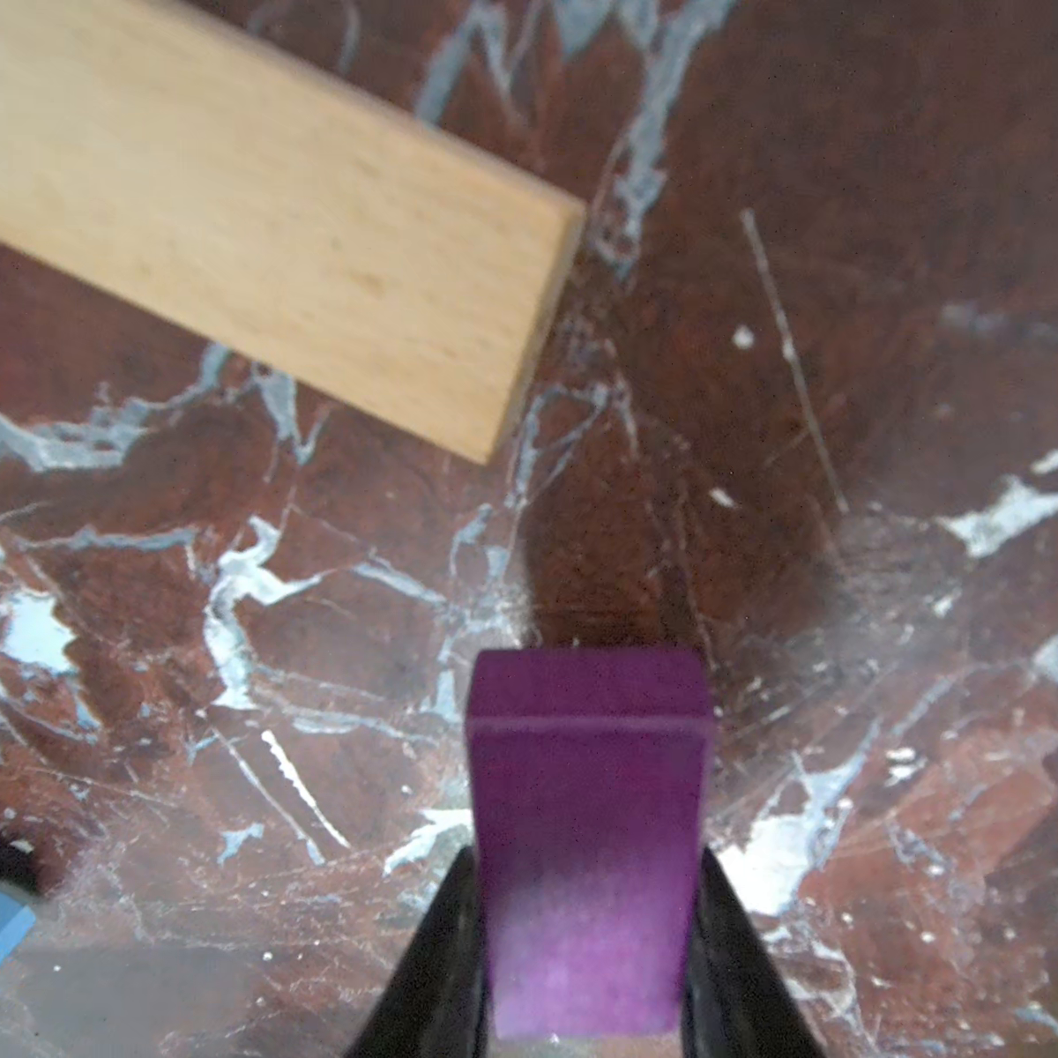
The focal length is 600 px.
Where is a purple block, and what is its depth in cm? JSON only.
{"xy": [585, 725], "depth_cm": 6.6}
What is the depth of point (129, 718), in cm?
11.7
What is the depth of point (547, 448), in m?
0.08
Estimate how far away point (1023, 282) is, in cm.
6.0
